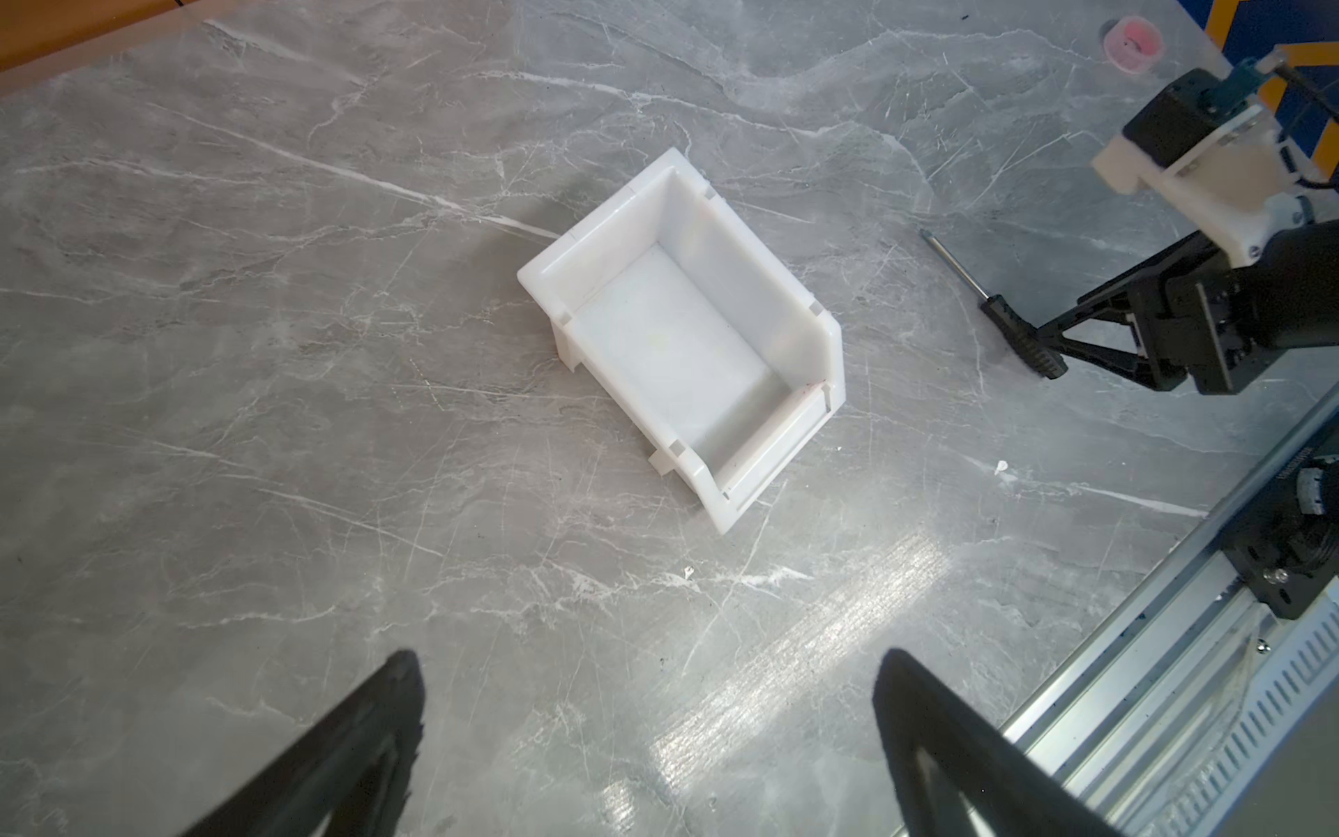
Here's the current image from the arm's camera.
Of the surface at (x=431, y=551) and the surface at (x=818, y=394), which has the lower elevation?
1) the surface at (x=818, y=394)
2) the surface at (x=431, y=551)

2) the surface at (x=431, y=551)

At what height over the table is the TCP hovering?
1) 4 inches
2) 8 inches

2) 8 inches

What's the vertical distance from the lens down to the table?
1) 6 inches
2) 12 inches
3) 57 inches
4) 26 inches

2) 12 inches

